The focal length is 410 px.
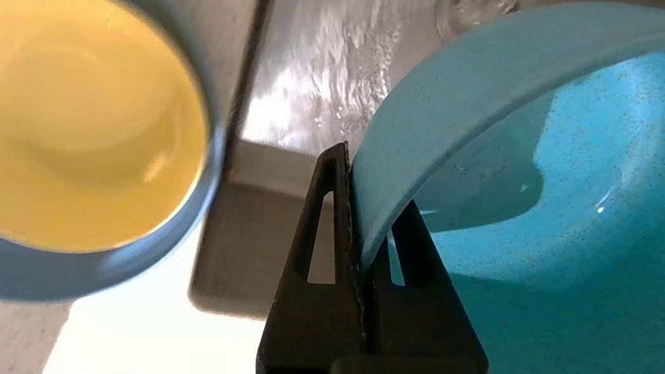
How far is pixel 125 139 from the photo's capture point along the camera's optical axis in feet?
0.71

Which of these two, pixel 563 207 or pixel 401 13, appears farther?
pixel 401 13

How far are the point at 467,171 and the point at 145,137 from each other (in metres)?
0.17

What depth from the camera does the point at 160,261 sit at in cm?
22.5

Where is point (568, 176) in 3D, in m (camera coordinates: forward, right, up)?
(0.151, 0.084, 0.004)

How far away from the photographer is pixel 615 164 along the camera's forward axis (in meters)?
0.14

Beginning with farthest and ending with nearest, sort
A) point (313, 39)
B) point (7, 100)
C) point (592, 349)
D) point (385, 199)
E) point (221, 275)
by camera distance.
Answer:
1. point (313, 39)
2. point (221, 275)
3. point (7, 100)
4. point (592, 349)
5. point (385, 199)

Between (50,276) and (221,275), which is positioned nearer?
(50,276)

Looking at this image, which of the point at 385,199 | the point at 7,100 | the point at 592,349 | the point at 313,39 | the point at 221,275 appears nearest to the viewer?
the point at 385,199

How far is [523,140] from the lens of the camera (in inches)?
5.74

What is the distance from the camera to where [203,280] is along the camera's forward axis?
0.935 feet

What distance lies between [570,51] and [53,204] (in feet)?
0.72

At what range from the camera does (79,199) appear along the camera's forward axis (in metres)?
0.20

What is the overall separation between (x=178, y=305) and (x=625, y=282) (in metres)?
0.25

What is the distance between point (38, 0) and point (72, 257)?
135 millimetres

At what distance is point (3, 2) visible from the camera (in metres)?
0.16

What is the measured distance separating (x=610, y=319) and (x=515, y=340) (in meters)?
0.03

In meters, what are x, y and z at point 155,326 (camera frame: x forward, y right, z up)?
(0.276, -0.121, -0.095)

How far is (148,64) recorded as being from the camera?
19.6cm

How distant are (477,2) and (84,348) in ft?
1.59

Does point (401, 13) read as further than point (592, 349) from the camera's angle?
Yes

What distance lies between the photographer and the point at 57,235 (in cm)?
18.7

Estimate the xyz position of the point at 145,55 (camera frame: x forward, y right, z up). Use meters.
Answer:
(0.193, -0.091, 0.064)
